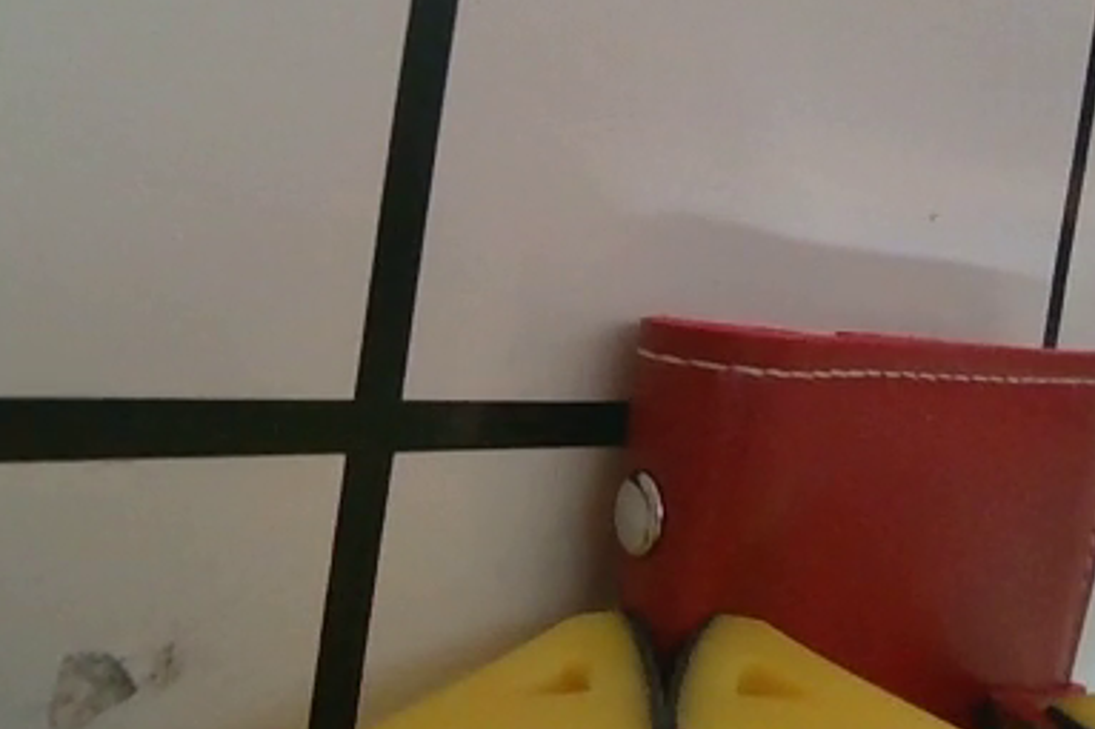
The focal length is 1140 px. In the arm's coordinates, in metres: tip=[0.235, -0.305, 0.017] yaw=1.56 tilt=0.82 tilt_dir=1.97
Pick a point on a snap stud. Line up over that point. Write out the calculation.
Snap stud: at (638, 513)
Where the gripper would land: (586, 641)
Error right in the picture ≈ 0.001 m
Error up in the picture ≈ 0.014 m
Picture right, in the arm's axes = (cos(yaw), sin(yaw)) = (cos(1.56), sin(1.56)) = (0.011, 1.000)
Picture up, in the arm's axes = (-sin(yaw), cos(yaw)) = (-1.000, 0.011)
Move = error right * picture right + error up * picture up = 0.001 * (0.011, 1.000) + 0.014 * (-1.000, 0.011) = (-0.014, 0.001) m
New position = tip + move = (0.235, -0.305) + (-0.014, 0.001) = (0.221, -0.304) m
Length of the move = sqrt((-0.014)^2 + 0.001^2) = 0.014 m
Lined up before moving (within 0.02 m)? 0.014 < 0.02, so yes
